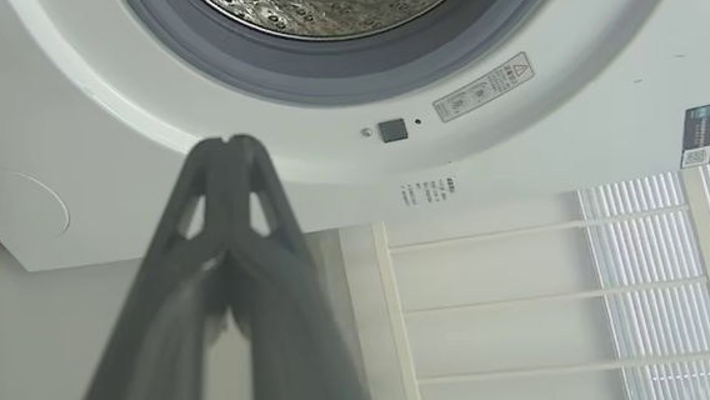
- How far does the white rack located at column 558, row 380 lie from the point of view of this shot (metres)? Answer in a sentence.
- Seen from the camera, the white rack located at column 558, row 380 lies at a depth of 1.97 m.
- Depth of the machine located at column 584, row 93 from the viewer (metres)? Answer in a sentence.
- The distance between the lens and the machine located at column 584, row 93 is 0.50 m.
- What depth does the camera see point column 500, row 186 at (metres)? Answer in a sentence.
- From where the picture was taken, point column 500, row 186 is about 0.57 m away.
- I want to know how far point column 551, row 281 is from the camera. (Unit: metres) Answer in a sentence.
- From where the picture was taken, point column 551, row 281 is about 1.98 m away.
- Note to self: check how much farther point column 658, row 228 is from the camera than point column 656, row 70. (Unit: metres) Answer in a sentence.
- Subtracting the depth of point column 656, row 70 from that of point column 658, row 228 gives 1.38 m.
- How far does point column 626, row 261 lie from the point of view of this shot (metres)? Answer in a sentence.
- The image puts point column 626, row 261 at a depth of 1.90 m.
